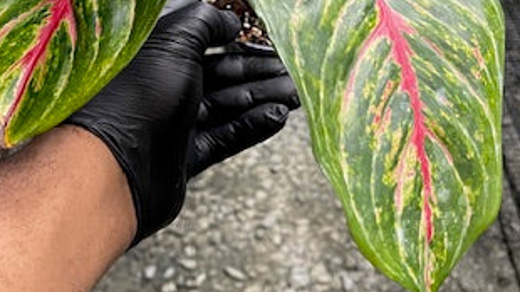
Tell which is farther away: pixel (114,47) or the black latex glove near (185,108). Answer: Given pixel (114,47) and the black latex glove near (185,108), the farther one from the lens is the black latex glove near (185,108).
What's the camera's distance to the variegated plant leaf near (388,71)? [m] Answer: The z-distance from the camera to the variegated plant leaf near (388,71) is 0.617 m.
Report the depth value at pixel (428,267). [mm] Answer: From the viewpoint of this photo, pixel (428,267) is 576 mm away.
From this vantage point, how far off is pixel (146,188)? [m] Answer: Measured from the camera, pixel (146,188) is 0.786 m away.
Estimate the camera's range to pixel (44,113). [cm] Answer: The camera sees pixel (44,113) at a depth of 63.8 cm.
